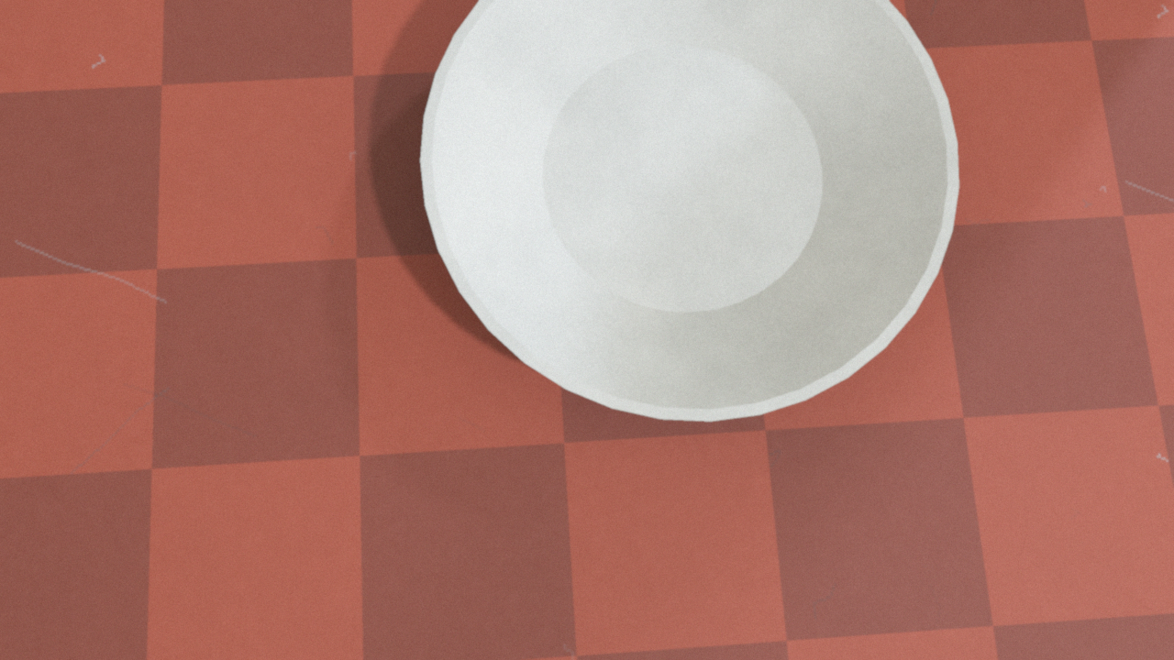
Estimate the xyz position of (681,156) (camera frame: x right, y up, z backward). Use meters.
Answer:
(0.027, 0.050, -0.257)

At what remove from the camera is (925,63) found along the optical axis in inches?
9.64

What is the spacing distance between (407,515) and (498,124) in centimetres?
11.0

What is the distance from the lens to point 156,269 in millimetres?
251

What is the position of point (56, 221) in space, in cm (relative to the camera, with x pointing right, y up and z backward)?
(-15.0, 3.1, -25.3)

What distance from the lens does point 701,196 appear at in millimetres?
255

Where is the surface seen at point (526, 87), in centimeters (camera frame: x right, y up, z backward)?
(-1.7, 6.9, -25.3)

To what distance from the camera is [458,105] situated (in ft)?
0.80

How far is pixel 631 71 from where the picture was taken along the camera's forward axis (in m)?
0.26

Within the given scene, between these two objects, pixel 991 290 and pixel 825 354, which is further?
pixel 991 290

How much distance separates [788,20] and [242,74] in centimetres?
15.9

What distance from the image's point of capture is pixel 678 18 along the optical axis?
0.26 m

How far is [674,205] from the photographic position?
0.25 m

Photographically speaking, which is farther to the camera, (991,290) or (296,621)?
(991,290)

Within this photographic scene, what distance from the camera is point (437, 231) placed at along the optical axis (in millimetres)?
233

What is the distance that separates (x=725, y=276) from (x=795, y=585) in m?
0.09

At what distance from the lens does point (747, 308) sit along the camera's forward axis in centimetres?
24.7

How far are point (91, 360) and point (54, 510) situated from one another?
41 mm

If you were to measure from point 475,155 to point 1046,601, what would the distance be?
195mm

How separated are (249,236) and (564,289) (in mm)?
91
